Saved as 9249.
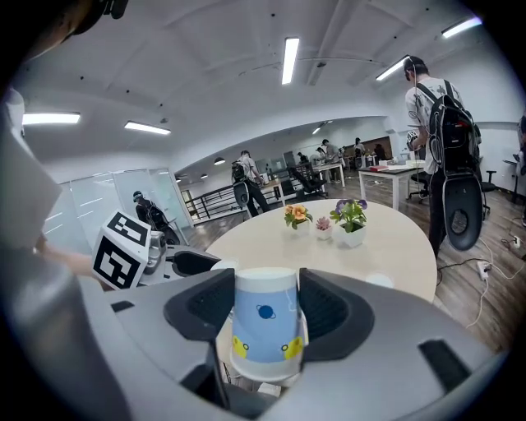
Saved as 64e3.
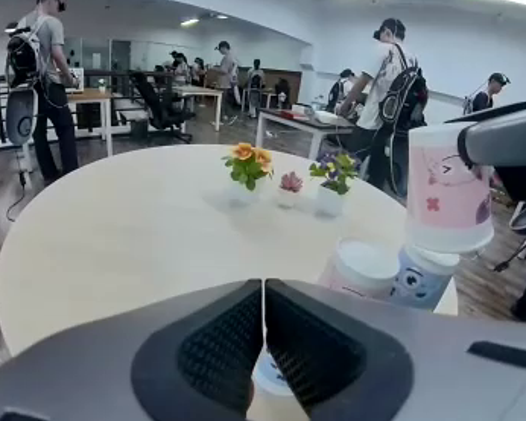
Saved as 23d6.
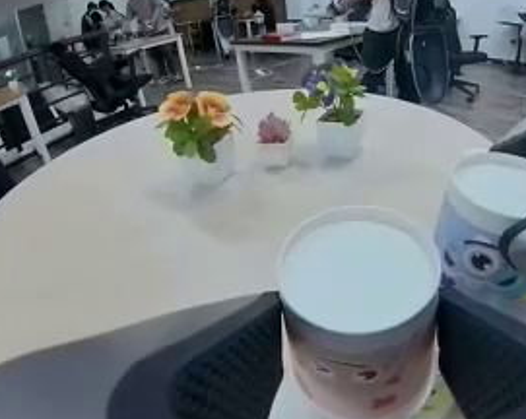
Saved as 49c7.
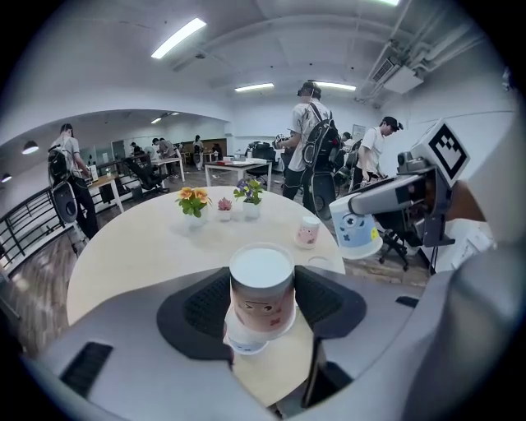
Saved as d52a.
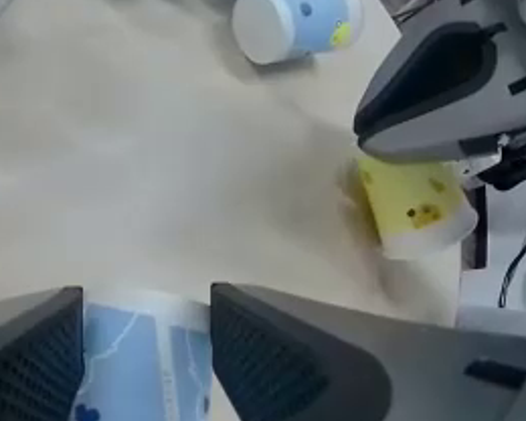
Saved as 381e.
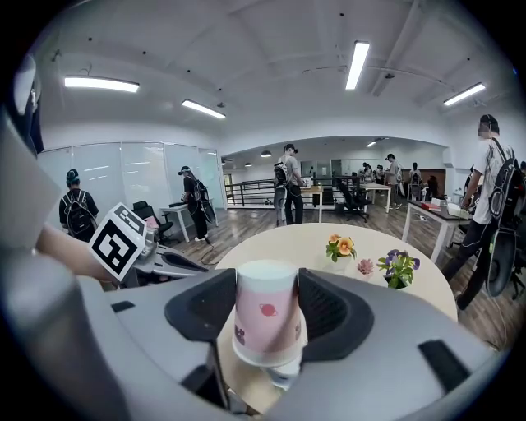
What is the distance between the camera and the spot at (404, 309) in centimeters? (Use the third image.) 7
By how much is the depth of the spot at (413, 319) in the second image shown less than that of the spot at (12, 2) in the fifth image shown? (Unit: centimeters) 5
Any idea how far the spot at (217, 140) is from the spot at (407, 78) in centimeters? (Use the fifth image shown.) 12
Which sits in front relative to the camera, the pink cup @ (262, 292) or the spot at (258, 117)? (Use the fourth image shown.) pink cup @ (262, 292)
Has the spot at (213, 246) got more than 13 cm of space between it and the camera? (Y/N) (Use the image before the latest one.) Y
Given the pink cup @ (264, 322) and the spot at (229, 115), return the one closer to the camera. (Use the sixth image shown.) pink cup @ (264, 322)
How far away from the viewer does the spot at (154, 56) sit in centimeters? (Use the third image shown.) 394
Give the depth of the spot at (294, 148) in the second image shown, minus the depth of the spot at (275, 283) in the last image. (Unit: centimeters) 360
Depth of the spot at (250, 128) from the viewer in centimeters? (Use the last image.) 351
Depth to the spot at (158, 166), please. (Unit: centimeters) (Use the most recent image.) 242
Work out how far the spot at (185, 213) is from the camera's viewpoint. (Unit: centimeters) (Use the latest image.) 295
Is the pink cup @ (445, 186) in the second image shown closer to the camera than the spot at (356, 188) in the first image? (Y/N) Y
